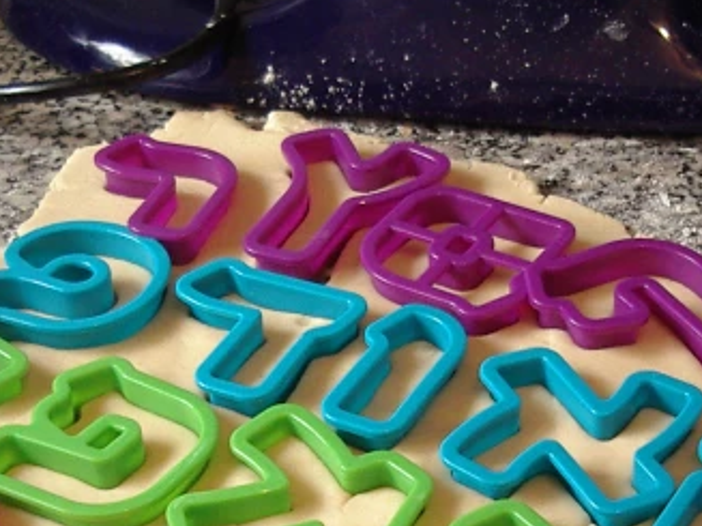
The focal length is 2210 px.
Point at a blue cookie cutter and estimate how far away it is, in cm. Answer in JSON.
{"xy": [587, 419], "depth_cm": 57.3}
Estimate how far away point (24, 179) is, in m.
0.686
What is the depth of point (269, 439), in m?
0.577
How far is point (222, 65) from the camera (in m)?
0.700
